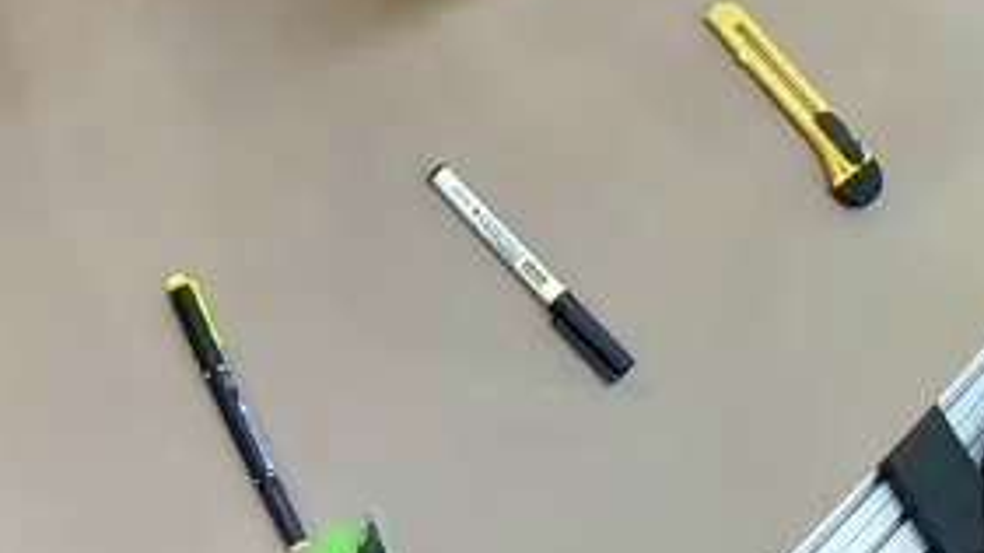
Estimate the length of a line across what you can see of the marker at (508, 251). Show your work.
Physical size ≈ 13.4 cm
Opposite edges: (436, 173), (622, 373)
Size in pixels = √((622 − 436)² + (373 − 173)²) = 273 px
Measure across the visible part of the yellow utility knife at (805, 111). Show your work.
Physical size ≈ 14.3 cm
Opposite edges: (728, 4), (872, 202)
Size in pixels = √((872 − 728)² + (202 − 4)²) = 245 px
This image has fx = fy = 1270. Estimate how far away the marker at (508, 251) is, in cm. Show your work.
Distance from the camera = focal length × physical size ÷ size in pixels = 1270 × 13.4 ÷ 273 = 62.3 cm
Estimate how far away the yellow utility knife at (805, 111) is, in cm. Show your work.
Distance from the camera = focal length × physical size ÷ size in pixels = 1270 × 14.3 ÷ 245 = 74.1 cm
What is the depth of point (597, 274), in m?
0.64
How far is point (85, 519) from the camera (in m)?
0.48
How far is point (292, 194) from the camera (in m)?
0.59
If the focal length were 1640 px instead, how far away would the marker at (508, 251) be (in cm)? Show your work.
Distance from the camera = focal length × physical size ÷ size in pixels = 1640 × 13.4 ÷ 273 = 80.5 cm
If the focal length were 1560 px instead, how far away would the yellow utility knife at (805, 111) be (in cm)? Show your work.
Distance from the camera = focal length × physical size ÷ size in pixels = 1560 × 14.3 ÷ 245 = 91.1 cm
